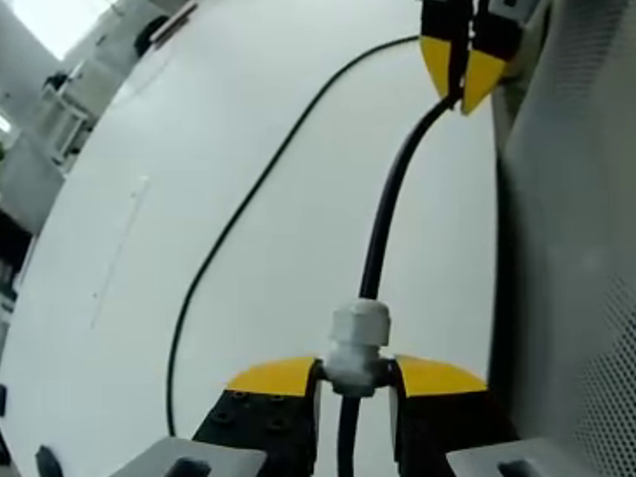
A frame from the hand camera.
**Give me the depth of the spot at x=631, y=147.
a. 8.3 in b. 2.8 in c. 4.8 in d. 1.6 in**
c.

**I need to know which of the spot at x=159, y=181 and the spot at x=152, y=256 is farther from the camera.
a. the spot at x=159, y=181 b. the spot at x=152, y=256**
a.

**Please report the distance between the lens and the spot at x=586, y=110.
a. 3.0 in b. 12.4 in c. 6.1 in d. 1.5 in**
c.

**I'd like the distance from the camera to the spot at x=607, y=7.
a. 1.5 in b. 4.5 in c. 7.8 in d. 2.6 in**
b.

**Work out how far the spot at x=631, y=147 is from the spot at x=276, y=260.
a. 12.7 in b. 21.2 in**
a.

